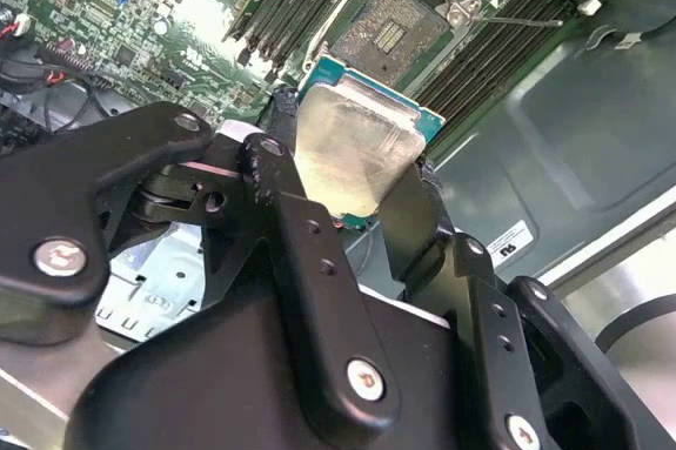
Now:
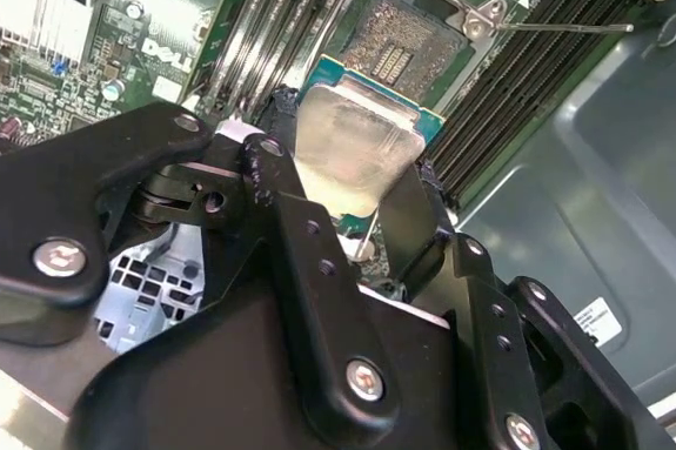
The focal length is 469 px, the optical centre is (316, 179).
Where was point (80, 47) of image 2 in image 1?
out of view
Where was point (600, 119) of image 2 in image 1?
[539, 100]
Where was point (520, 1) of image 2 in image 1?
[491, 2]
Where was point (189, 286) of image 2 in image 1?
hidden
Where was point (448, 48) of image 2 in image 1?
[434, 30]
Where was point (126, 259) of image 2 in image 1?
hidden
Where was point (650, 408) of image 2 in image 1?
[542, 280]
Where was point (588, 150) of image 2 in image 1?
[528, 122]
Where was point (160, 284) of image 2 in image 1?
hidden
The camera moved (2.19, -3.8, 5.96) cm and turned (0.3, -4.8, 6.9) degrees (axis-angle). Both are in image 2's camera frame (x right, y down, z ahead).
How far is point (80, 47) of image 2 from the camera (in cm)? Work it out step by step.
Match in image 1: out of view, so can't triangulate
Depth by eye ≈ 22.4 cm
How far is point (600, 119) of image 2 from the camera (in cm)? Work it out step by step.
Match in image 1: (539, 100)
Lens distortion: small
Corrected for the turn = (539, 100) rotated by (-0.3, 4.8, -6.9) degrees = (577, 69)
Shift in y = 69 - 119 = -50 px
Pixels from centre = 69 - 179 = -110 px
Depth = (focal length × move down - pixels from centre × move ahead) / shift = (469 × (-3.8) - (-110) × 5.96) / (-50) = (-1782.2 - (-655.6)) / (-50) = -1126.6 / (-50) = 22.5 cm
